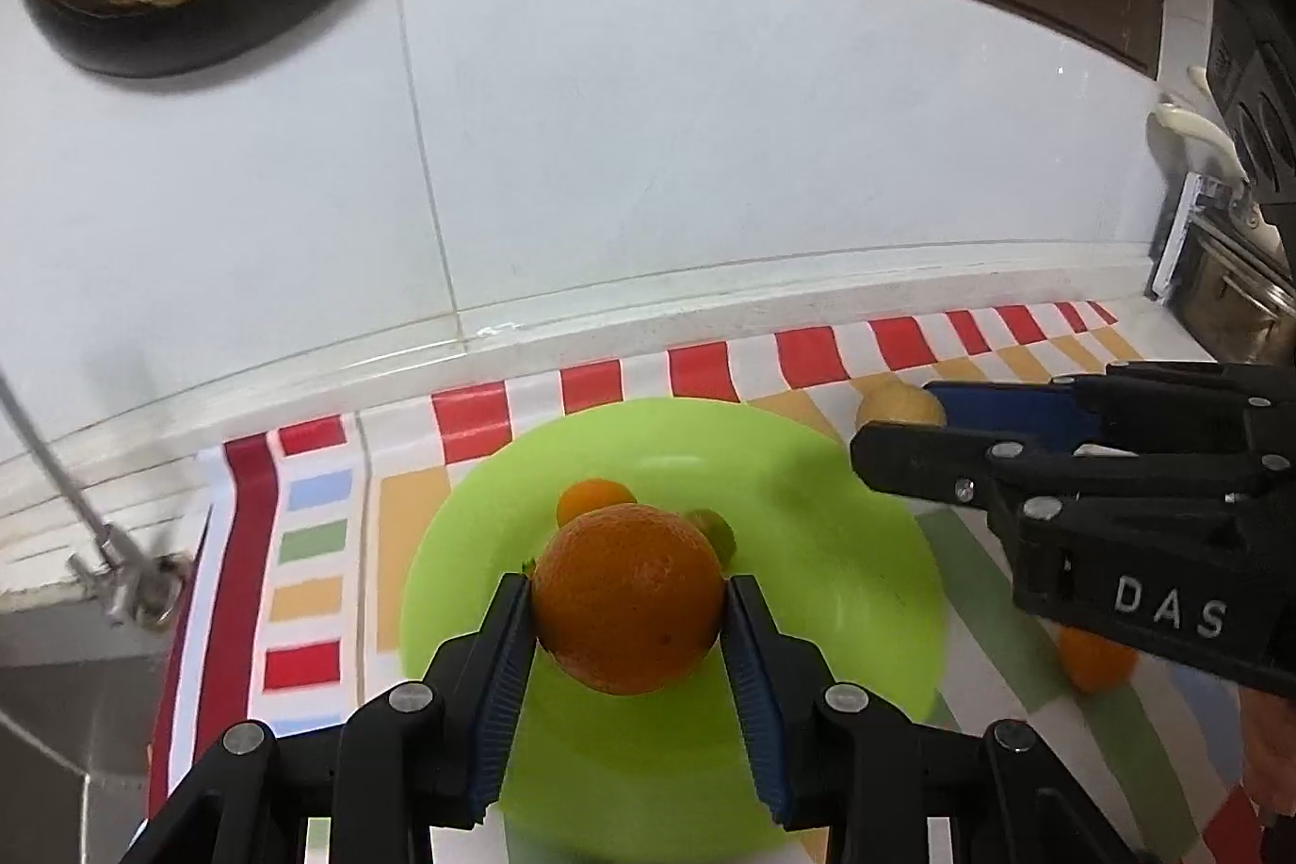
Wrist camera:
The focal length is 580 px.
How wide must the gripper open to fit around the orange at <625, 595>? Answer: Approximately 3.9 centimetres.
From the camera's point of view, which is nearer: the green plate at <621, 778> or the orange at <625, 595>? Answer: the orange
